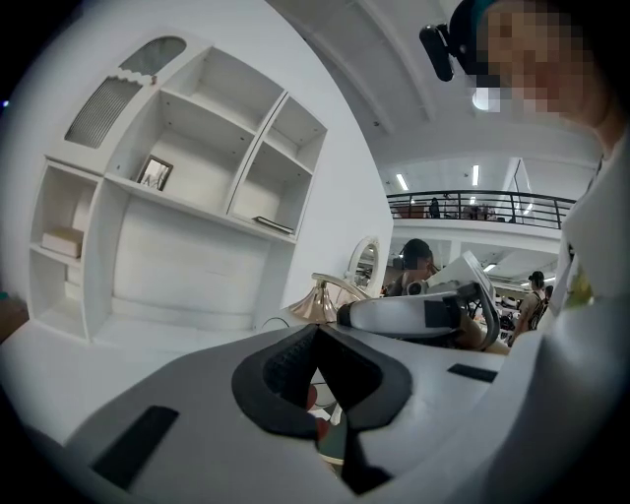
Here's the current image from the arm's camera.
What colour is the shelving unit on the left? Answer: The shelving unit is white.
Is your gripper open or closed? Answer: It looks partly open.
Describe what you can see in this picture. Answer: A wide-angle view over a gripper with black jaws shows a white shelving unit, a lamp and an oval mirror, with people in a large hall with a railed upper level in the background.
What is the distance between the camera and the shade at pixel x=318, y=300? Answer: Roughly 12.8 centimetres.
